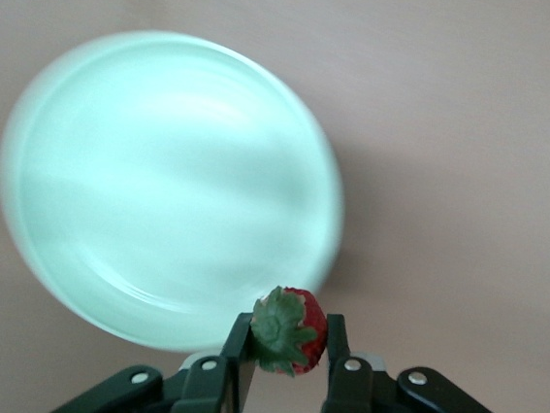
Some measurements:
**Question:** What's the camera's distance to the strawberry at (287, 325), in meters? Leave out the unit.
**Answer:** 0.138

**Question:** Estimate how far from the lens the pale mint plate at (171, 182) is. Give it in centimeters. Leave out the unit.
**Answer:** 24.1

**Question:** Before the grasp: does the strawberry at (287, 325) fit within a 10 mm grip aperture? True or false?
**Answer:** False

